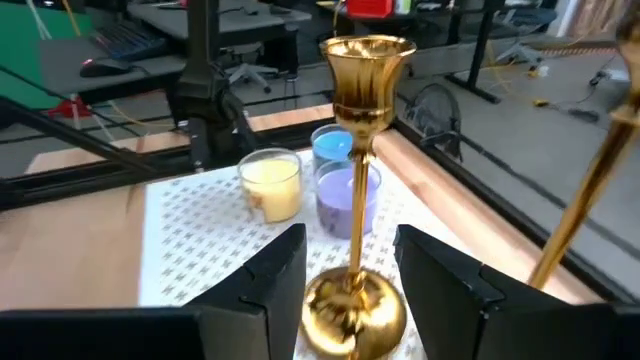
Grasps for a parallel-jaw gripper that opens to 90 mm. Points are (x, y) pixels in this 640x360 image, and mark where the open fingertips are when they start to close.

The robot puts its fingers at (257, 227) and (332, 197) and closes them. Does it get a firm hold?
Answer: No

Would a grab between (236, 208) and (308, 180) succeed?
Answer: Yes

